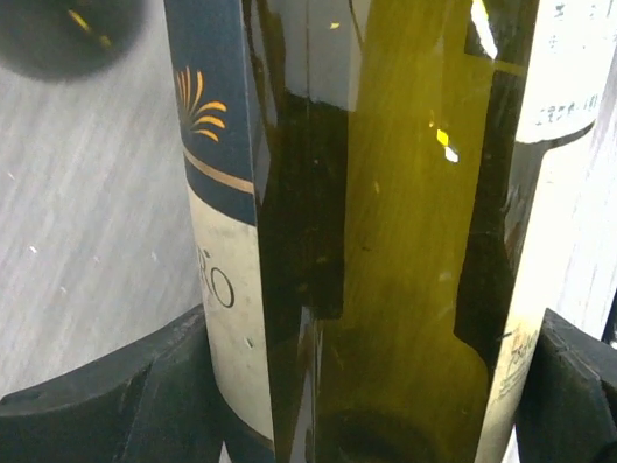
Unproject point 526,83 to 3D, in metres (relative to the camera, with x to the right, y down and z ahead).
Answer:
(0.028, -0.019, 0.062)

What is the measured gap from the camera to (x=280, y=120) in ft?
0.228

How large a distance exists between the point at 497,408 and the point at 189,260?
0.164 m

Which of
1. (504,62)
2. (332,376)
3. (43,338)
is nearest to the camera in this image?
(504,62)

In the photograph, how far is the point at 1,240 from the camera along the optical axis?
0.228m

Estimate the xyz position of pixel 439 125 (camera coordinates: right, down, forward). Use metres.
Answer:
(0.018, -0.014, 0.066)

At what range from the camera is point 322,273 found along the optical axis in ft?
0.256

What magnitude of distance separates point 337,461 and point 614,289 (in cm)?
19.4

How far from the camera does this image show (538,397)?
0.323 ft

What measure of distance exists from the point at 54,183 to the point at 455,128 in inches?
8.21

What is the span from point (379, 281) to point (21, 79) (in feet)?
0.725

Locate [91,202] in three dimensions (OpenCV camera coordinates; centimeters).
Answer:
(-9.2, -1.2, 23.0)

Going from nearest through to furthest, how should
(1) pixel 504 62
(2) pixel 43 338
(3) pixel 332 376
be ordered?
(1) pixel 504 62 < (3) pixel 332 376 < (2) pixel 43 338

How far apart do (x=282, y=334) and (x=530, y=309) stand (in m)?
0.042

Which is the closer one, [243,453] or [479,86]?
[479,86]

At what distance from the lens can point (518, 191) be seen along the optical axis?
6.9 cm

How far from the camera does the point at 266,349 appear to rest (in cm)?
8.6

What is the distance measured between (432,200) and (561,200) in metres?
0.022

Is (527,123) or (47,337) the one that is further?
(47,337)

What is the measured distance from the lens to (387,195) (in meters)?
0.072

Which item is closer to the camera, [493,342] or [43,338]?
[493,342]

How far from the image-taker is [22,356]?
0.223 m

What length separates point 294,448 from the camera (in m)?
0.092
